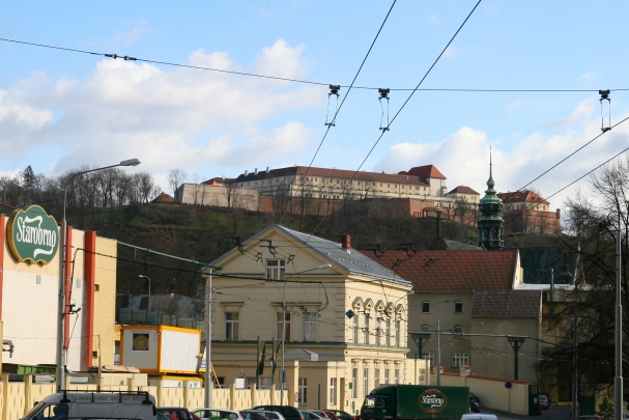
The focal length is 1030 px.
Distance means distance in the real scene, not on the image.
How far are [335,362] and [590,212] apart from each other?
24.6 m

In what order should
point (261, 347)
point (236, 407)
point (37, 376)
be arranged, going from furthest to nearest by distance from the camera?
point (261, 347) > point (236, 407) > point (37, 376)

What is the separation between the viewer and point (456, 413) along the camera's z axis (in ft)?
202

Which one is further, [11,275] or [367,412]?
[367,412]

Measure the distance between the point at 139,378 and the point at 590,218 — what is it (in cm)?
2130

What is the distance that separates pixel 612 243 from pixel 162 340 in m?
25.2

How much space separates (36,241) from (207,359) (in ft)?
31.1

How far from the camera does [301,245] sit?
68295mm

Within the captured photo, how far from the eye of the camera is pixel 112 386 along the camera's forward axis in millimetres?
43408

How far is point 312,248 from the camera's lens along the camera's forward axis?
6786cm

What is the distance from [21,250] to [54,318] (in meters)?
4.31

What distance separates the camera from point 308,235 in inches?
2775

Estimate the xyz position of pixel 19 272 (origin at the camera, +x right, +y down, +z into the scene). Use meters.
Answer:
(-13.17, 2.77, 45.98)

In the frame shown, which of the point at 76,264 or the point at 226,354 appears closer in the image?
the point at 76,264

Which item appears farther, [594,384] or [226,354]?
[226,354]

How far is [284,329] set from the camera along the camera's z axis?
62.3 metres

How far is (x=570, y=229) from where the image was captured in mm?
49862

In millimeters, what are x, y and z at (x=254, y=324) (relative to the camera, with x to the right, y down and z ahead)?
(-4021, 7626, 68936)

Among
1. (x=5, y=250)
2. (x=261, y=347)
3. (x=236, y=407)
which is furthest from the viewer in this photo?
(x=261, y=347)

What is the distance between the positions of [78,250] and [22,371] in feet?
22.4

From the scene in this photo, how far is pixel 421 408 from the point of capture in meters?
61.1

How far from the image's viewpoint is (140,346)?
188 ft

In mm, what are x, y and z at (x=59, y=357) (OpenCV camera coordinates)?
(-7439, 4294, 30060)
